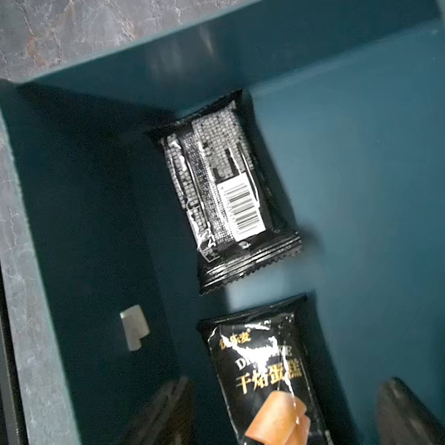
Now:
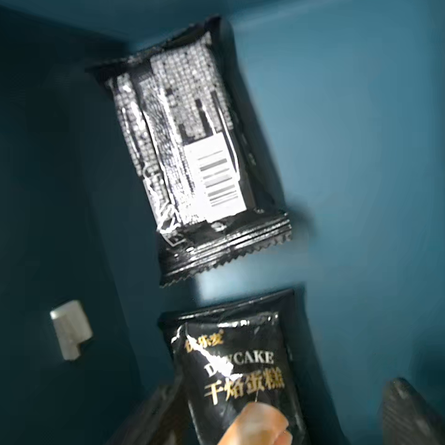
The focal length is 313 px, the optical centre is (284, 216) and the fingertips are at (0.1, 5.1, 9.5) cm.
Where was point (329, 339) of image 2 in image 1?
[338, 335]
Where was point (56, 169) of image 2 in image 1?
[123, 206]
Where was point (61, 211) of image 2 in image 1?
[127, 237]
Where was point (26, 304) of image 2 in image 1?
[104, 306]
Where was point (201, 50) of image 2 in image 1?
[228, 114]
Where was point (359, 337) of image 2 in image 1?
[363, 334]
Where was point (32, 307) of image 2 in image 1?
[108, 309]
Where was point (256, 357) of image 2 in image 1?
[277, 351]
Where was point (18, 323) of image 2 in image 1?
[99, 320]
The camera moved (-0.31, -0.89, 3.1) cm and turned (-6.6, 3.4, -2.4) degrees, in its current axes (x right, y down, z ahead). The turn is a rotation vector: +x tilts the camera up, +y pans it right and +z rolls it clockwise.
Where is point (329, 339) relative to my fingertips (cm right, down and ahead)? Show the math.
Same point in image 1: (338, 335)
Lens distortion: small
Without the rotation = (338, 335) rotated by (6.6, -3.4, 2.4) degrees = (313, 296)
Disparity in y = 296 - 339 = -43 px
Pixels from centre = 296 - 216 = 80 px
Depth = (focal length × move down - pixels from centre × move ahead) / disparity = (313 × (-0.89) - 80 × 3.1) / (-43) = (-278.57 - 248) / (-43) = -526.57 / (-43) = 12.2 cm
Right of the camera ≈ 1.8 cm
Down from the camera ≈ 4.5 cm
Offset = (right, down, depth) - fingertips = (1.8, 4.5, 12.2) - (0.1, 5.1, 9.5) = (1.7, -0.6, 2.7) cm
Between the fingers? no
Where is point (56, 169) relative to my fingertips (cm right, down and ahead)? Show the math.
Same point in image 1: (123, 206)
Lens distortion: small
Without the rotation = (123, 206) rotated by (6.6, -3.4, 2.4) degrees = (98, 161)
Disparity in x = 98 - 56 = 42 px
Pixels from centre = 98 - 284 = -186 px
Depth = (focal length × move right - pixels from centre × move ahead) / disparity = (313 × (-0.31) - (-186) × 3.1) / 42 = (-97.03 - (-576.6)) / 42 = 479.57 / 42 = 11.4 cm
Right of the camera = (x - centre x) × depth / focal length = (56 - 284) × 11.4 / 313 = -8.3 cm
Down from the camera = (y - centre y) × depth / focal length = (169 - 216) × 11.4 / 313 = -1.7 cm
Offset = (right, down, depth) - fingertips = (-8.3, -1.7, 11.4) - (0.1, 5.1, 9.5) = (-8.4, -6.8, 1.9) cm
Between the fingers? no
